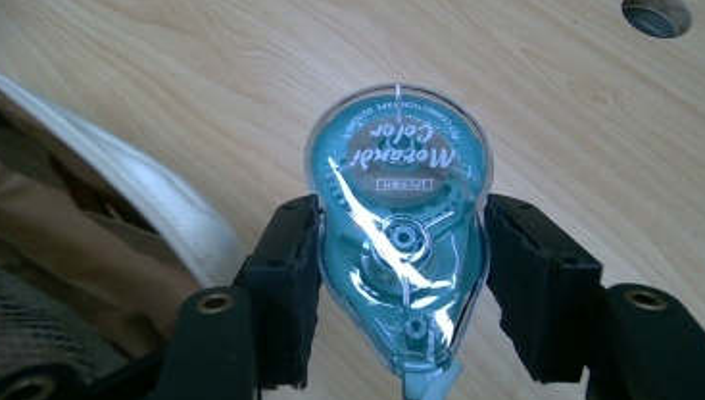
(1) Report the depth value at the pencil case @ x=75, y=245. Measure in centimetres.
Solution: 22.4
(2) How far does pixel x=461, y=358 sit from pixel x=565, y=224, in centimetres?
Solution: 9.9
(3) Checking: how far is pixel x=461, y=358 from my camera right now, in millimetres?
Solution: 209
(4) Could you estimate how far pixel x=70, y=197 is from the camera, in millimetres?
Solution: 233
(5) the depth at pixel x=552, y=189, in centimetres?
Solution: 24.5
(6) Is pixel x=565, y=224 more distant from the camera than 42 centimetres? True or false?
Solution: false
